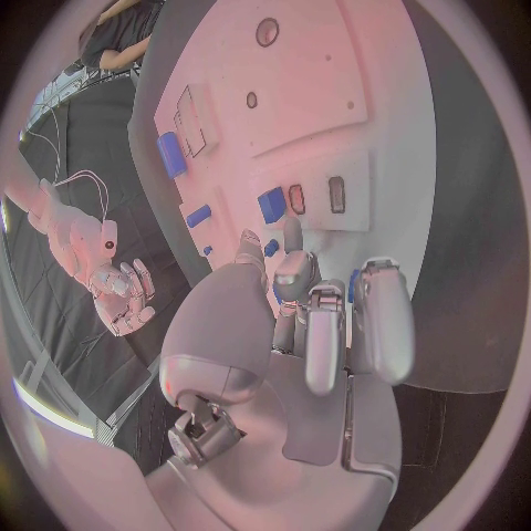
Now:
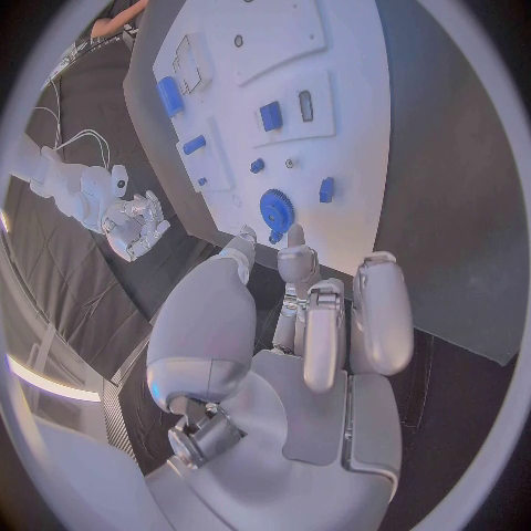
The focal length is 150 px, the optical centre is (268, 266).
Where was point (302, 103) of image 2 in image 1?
[332, 191]
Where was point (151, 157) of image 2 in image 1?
[155, 208]
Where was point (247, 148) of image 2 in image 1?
[259, 229]
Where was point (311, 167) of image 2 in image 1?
[336, 261]
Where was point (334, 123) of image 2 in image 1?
[370, 217]
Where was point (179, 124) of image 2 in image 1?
[183, 186]
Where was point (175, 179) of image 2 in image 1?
[179, 237]
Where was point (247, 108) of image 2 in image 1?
[261, 186]
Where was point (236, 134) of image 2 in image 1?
[246, 211]
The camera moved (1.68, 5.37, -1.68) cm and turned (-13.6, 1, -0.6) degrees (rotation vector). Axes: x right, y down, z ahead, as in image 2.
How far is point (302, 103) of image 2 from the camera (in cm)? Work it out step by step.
Same point in image 1: (332, 191)
Lens distortion: too large to triangulate
Depth by eye ≈ 10.9 cm
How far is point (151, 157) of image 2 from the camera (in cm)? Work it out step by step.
Same point in image 1: (155, 208)
Lens distortion: too large to triangulate
Depth by eye ≈ 43.3 cm
